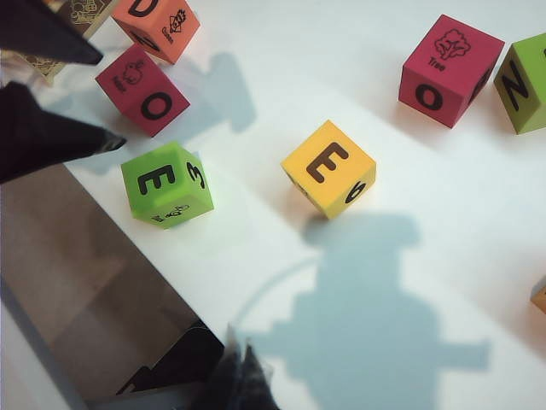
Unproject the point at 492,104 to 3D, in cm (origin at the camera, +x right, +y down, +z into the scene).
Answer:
(17.3, -8.0, 31.4)

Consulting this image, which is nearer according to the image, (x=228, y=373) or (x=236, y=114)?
(x=228, y=373)

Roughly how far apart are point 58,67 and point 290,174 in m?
0.319

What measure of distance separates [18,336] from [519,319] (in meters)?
0.429

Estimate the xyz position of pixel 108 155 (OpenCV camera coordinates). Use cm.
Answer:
(-17.0, -4.8, 39.0)

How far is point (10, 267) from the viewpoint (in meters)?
1.319

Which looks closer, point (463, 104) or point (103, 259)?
point (463, 104)

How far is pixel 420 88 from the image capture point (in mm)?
297

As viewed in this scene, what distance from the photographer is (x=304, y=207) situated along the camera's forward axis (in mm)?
329

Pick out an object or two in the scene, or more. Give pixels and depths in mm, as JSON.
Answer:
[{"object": "magenta block", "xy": [142, 90], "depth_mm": 338}, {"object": "tree", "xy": [450, 69], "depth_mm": 277}]

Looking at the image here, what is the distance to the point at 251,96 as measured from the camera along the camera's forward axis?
1.212ft

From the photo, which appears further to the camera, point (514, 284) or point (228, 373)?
point (514, 284)

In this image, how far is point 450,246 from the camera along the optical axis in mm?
295

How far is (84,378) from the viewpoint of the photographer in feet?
3.800

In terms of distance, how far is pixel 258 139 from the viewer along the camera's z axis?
35.6cm

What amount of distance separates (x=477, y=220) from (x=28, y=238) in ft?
4.742

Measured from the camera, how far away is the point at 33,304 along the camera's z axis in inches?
49.69

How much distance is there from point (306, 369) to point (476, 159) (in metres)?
0.210
